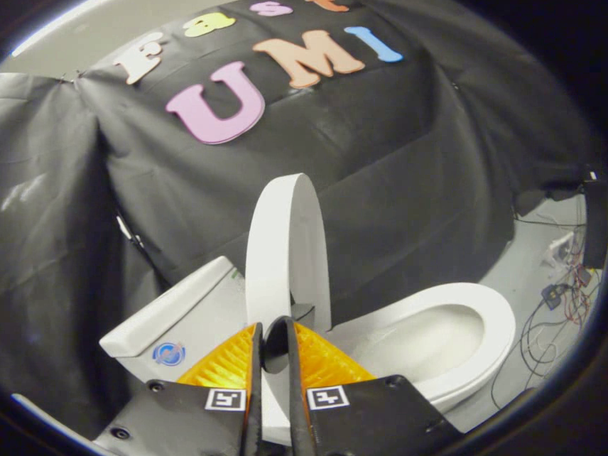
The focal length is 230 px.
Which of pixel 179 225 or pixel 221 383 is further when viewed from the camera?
pixel 179 225

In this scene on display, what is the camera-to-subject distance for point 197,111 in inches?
23.77

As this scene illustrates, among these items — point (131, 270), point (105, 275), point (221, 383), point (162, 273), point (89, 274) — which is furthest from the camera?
point (162, 273)

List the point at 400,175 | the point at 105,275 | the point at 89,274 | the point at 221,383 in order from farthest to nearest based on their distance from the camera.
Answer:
the point at 400,175 → the point at 105,275 → the point at 89,274 → the point at 221,383

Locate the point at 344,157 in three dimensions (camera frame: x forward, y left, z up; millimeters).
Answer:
(705, -134, 257)

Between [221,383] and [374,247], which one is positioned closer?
[221,383]

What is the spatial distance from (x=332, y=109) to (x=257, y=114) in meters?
0.245

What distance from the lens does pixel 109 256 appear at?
1.533 ft

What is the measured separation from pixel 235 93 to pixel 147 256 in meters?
0.666

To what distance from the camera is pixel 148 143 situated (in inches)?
23.85

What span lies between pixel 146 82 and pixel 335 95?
0.696 meters

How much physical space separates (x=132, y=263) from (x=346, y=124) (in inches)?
33.02

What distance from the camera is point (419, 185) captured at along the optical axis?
0.760m

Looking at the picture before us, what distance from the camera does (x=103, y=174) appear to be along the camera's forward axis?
21.36 inches

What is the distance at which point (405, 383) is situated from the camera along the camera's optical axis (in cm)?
6.5

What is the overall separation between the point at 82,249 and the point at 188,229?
340mm

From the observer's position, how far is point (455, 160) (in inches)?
30.62

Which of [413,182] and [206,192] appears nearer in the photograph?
[206,192]

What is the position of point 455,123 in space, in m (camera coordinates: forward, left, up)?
(0.765, -0.688, 0.526)

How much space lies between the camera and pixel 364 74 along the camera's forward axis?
2.181 ft

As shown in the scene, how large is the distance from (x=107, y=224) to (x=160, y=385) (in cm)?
69.9

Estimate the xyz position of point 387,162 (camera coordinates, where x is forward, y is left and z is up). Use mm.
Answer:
(731, -288, 255)

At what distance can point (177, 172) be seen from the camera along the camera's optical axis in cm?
63.6
